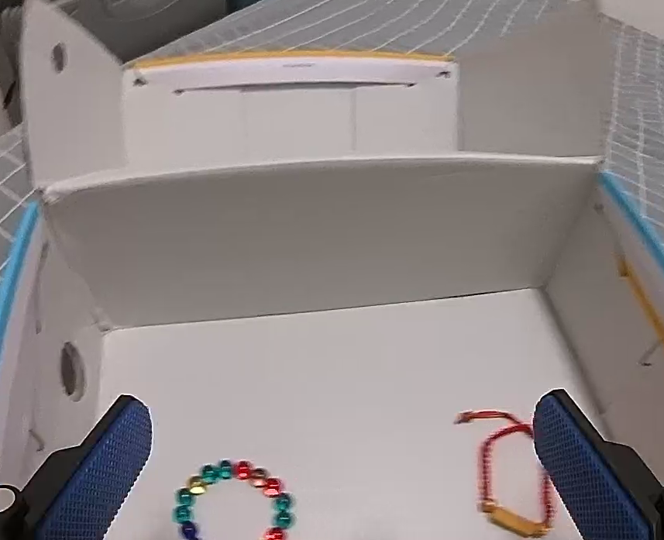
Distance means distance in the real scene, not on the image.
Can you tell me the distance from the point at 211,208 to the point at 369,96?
27.8cm

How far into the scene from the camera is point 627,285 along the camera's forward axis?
0.249m

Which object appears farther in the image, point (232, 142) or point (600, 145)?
point (232, 142)

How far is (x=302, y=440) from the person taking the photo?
10.31 inches

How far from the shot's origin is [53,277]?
0.227 m

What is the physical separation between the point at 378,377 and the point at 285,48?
60.7 cm

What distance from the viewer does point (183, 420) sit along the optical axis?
0.264 meters

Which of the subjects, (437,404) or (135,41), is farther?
(135,41)

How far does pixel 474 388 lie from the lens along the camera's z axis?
0.291 meters

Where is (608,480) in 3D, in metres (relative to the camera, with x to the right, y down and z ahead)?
(0.051, 0.039, 0.071)

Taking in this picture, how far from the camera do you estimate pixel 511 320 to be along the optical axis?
0.329m

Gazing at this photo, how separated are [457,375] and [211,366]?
157mm

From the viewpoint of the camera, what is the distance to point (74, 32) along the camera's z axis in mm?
271

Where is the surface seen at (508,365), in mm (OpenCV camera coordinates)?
(119, 64, 303)

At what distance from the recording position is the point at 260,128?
44.8 centimetres

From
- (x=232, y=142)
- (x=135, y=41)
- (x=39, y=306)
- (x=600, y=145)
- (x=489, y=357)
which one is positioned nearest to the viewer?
(x=39, y=306)

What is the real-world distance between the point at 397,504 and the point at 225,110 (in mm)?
374

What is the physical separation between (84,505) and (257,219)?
7.75 inches

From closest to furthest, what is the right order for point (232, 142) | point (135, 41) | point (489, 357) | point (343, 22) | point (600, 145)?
point (600, 145)
point (489, 357)
point (232, 142)
point (135, 41)
point (343, 22)

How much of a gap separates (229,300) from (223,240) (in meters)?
0.054

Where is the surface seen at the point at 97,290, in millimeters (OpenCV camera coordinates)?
(-147, 13, 272)

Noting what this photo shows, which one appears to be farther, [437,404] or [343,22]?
[343,22]

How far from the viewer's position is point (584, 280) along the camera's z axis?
29.5 cm
